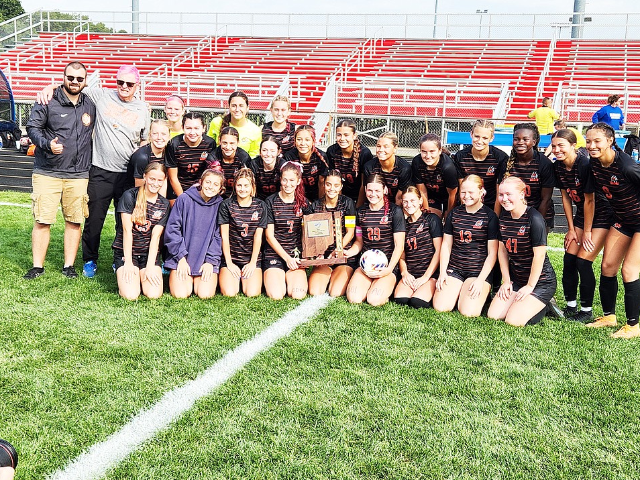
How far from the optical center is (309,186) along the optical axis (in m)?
5.51

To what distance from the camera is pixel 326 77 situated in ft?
65.9

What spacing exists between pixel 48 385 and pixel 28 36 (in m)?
26.6

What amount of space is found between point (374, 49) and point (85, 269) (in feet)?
64.6

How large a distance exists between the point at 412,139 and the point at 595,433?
14116 millimetres

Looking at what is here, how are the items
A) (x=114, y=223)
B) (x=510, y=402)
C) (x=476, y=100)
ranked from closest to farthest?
(x=510, y=402)
(x=114, y=223)
(x=476, y=100)

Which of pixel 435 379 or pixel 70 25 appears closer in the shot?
pixel 435 379

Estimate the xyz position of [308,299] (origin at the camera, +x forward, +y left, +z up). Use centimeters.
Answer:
(503, 9, -49)

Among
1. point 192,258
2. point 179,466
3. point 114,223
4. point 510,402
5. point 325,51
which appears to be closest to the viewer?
point 179,466

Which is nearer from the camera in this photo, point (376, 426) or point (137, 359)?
point (376, 426)

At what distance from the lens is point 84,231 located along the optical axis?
5.51 meters

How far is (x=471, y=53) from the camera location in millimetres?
22267

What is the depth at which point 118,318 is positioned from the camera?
173 inches

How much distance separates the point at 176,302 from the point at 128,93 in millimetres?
1902

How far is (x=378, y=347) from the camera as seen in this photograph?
4.04 metres

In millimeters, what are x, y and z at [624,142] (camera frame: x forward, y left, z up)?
(13199, -6651, 2130)

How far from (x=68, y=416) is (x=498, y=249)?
3305 millimetres

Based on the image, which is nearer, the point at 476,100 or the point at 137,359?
the point at 137,359

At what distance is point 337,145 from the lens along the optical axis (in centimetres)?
535

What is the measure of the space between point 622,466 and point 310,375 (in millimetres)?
1666

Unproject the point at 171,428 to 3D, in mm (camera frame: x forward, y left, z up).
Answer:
(2945, 724, -920)

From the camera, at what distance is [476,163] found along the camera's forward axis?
16.6 ft

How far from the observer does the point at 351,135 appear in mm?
5132
